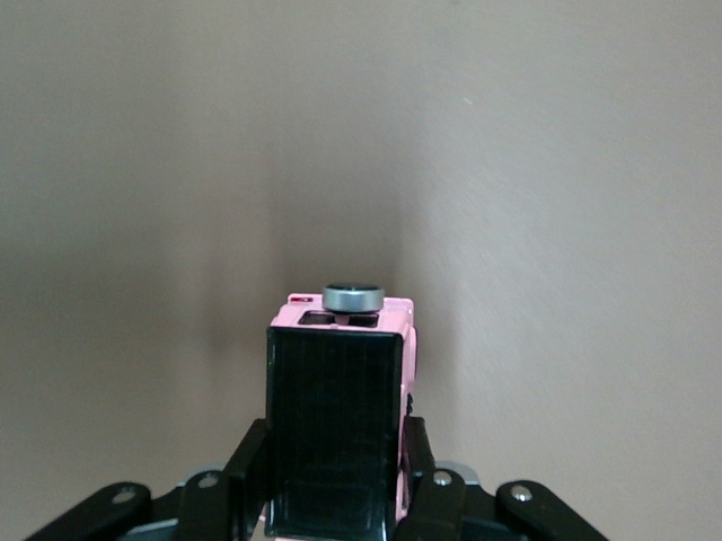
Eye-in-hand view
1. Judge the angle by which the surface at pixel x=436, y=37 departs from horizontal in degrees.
0
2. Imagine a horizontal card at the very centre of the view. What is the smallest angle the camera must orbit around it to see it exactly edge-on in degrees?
84
